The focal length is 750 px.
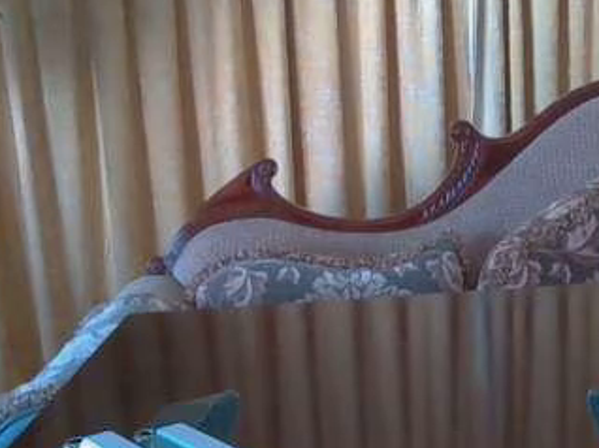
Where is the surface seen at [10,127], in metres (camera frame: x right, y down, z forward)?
(-0.964, -0.326, 2.608)

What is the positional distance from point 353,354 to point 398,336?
6.7 centimetres

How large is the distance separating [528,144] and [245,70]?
1.015 meters

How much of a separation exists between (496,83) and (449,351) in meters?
2.001

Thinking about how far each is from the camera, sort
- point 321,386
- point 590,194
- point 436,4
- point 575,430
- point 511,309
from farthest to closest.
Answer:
point 436,4
point 590,194
point 511,309
point 321,386
point 575,430

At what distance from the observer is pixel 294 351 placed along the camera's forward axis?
76.3 cm

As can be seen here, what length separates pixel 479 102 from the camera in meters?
2.557

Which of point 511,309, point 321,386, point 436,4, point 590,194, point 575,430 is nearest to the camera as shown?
point 575,430

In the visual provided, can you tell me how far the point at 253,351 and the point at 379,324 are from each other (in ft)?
0.474

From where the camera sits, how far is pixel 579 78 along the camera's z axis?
2574mm

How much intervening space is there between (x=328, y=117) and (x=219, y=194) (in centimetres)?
64.1

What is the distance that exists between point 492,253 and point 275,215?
1.994 ft

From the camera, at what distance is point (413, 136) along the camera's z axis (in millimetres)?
2587

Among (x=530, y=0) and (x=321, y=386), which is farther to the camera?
(x=530, y=0)

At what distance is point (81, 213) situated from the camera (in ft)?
8.777

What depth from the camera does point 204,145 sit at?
2.635 m

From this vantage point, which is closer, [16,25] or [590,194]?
[590,194]

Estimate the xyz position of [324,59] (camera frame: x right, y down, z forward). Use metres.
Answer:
(0.092, -0.563, 2.546)

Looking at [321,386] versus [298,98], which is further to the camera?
[298,98]

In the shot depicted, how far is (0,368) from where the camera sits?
2746 millimetres

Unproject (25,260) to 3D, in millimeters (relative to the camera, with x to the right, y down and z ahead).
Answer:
(-944, 128, 2687)

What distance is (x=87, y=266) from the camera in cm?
271.2

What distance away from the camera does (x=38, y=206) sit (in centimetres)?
264.0
